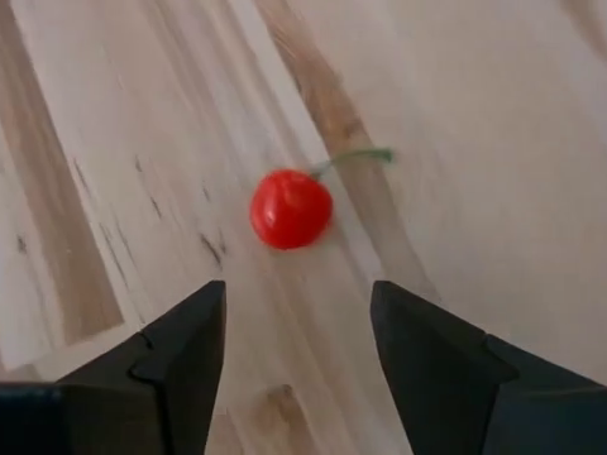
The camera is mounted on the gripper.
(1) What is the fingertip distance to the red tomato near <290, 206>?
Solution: 3.1 cm
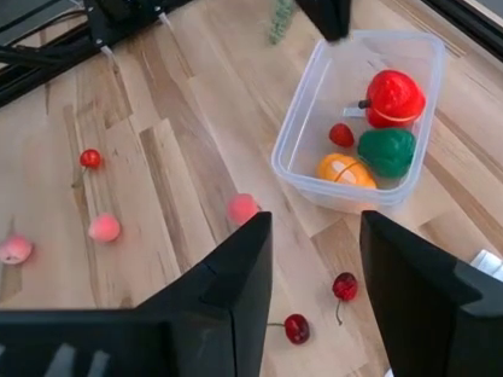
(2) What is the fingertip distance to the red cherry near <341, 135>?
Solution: 30.7 cm
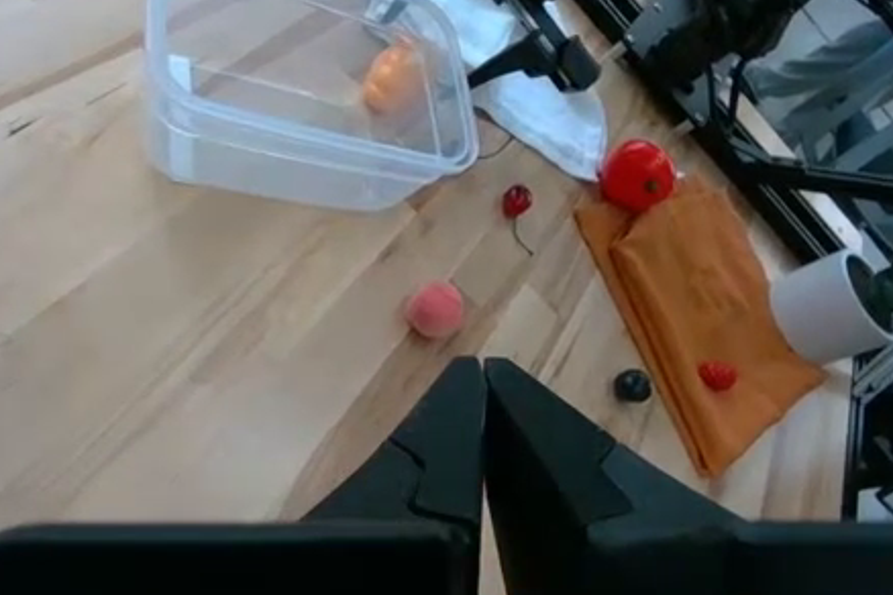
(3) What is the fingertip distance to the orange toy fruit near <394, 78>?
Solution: 34.1 cm
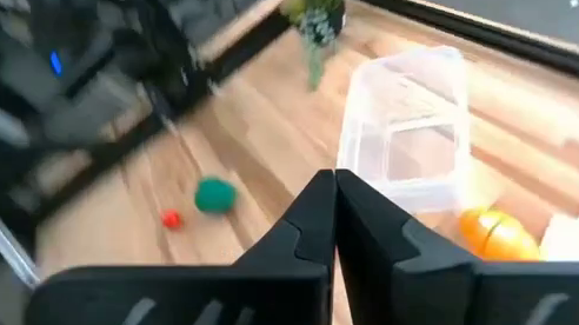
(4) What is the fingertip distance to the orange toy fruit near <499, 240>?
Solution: 27.0 cm
